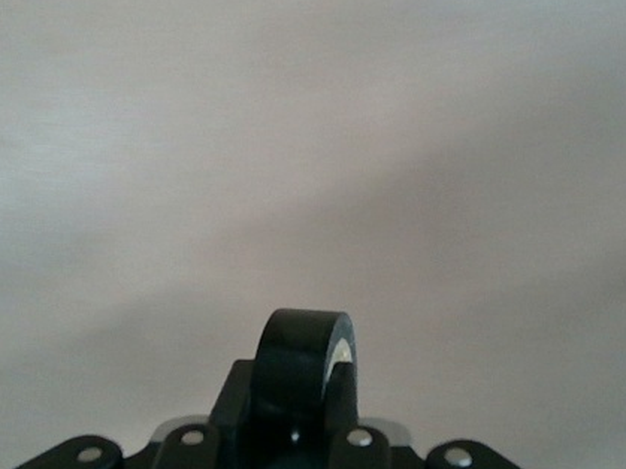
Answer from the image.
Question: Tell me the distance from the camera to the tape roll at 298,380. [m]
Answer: approx. 0.14 m

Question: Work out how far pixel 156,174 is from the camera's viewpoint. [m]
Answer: approx. 0.26 m

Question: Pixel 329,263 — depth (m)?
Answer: approx. 0.28 m

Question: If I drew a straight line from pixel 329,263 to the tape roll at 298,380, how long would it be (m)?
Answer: approx. 0.14 m

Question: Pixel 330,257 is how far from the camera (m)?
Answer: approx. 0.28 m

